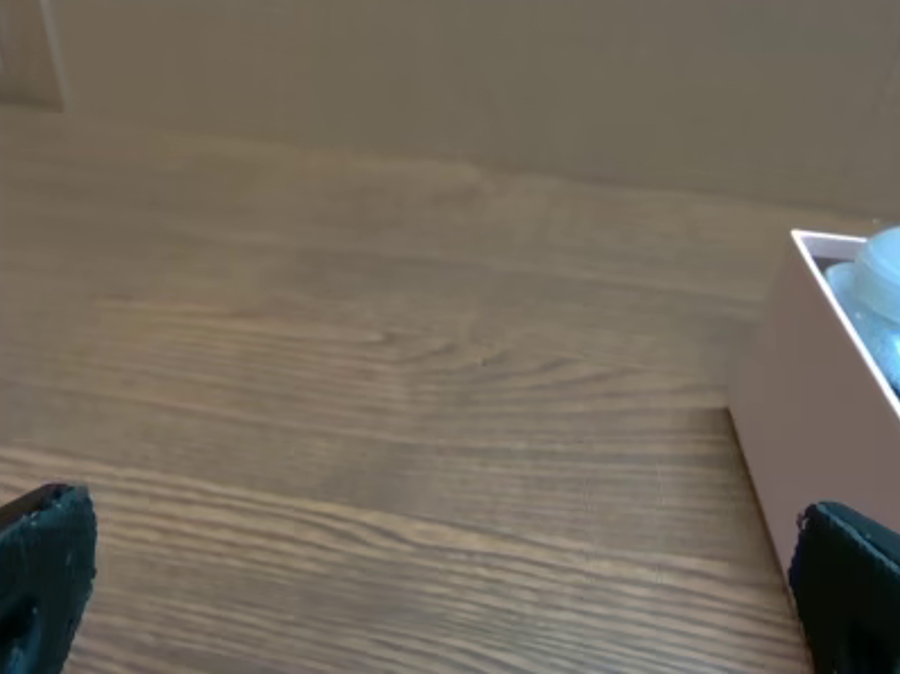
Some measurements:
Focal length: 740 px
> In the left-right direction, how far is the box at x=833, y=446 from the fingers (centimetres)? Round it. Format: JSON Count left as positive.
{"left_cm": -14}
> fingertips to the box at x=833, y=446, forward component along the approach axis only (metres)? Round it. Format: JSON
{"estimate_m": 0.14}
